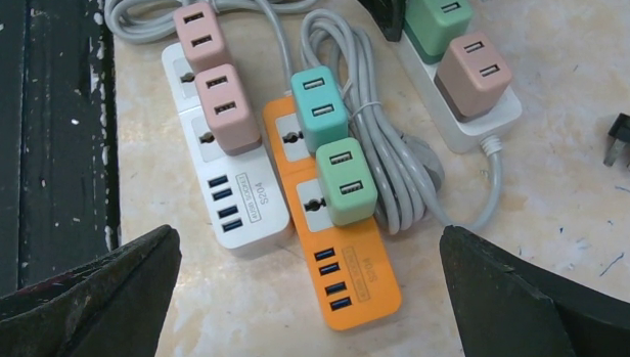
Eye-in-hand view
What is the depth value of the surface at (478, 160)? Give it in m. Digits only.
Answer:
0.321
Where along the depth axis is the surface at (257, 321), counting from the camera? Give it in m. Digits only.
Answer:
0.292
Need the farther of the surface at (426, 131) and the surface at (403, 181) from the camera.
Answer:
surface at (426, 131)
How far does the surface at (356, 302) lie from the point of view of this shot? Give it in m. Digits only.
Answer:
0.264
Please determine whether the surface at (123, 264) is closer to the camera than the surface at (283, 194).
Answer:
yep
Find the distance between the surface at (403, 181) and the surface at (257, 321). Give it in m. Digits only.
Answer:
0.133
